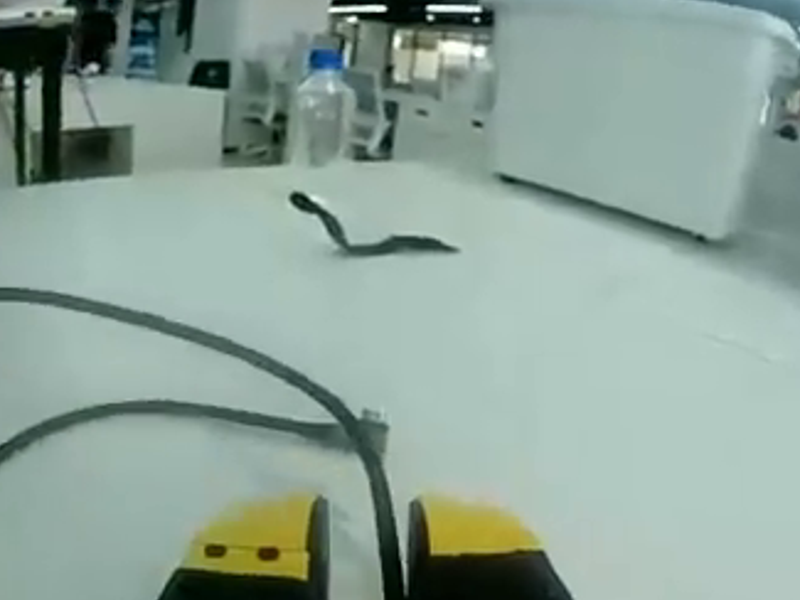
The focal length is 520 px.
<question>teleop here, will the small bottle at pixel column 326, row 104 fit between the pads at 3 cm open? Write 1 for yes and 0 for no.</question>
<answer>0</answer>
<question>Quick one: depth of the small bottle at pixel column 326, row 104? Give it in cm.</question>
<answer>Around 46.0 cm</answer>
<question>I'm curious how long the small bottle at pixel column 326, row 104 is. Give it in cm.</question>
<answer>Around 11.0 cm</answer>
